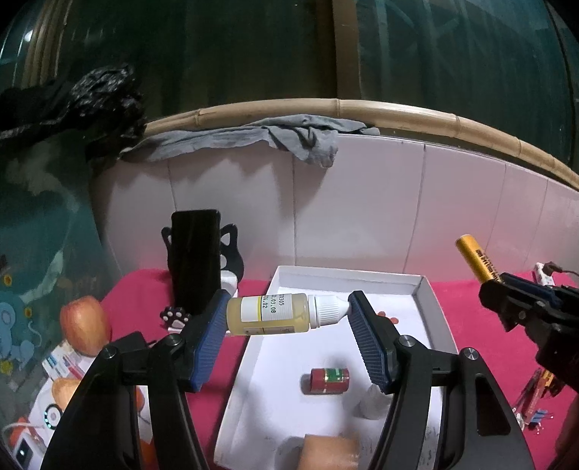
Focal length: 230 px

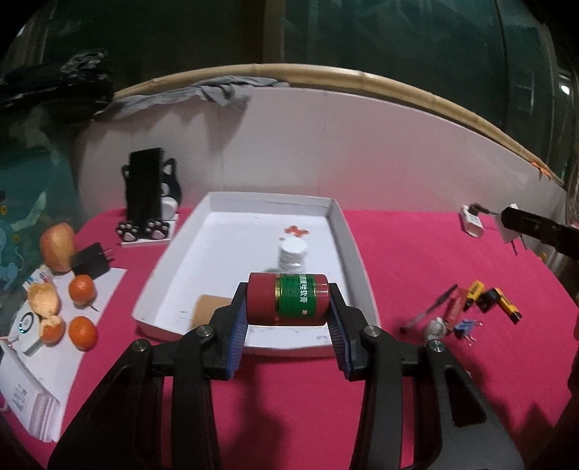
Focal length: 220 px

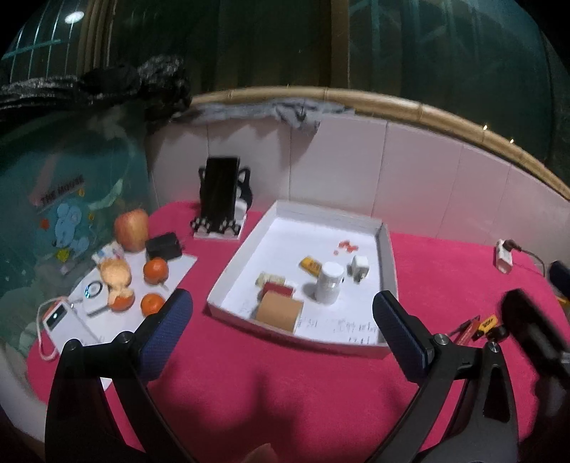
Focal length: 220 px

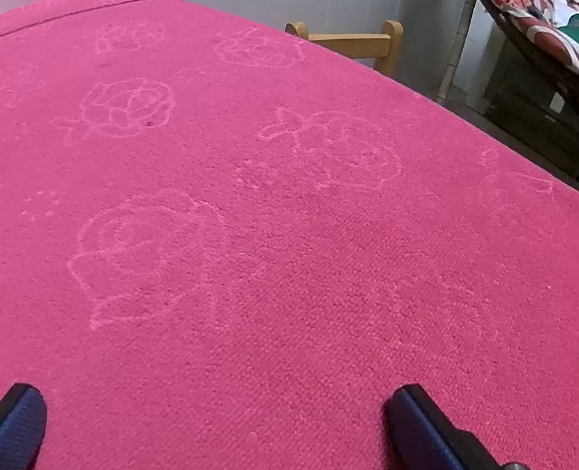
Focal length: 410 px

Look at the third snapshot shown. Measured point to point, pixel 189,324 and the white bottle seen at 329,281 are 206 mm apart.
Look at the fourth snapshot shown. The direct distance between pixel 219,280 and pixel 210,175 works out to 50 mm.
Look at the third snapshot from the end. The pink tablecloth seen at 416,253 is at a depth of 353 mm.
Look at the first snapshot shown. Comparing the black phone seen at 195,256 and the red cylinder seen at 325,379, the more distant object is the black phone.
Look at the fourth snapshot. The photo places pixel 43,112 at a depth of 181 mm.
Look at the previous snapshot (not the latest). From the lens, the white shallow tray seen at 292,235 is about 460 mm away.
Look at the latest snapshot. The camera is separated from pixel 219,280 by 126 mm.
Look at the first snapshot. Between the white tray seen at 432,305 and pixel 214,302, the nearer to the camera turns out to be pixel 214,302.
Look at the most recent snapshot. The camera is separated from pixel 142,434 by 92 mm.
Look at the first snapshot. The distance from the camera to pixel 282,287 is 386 mm.
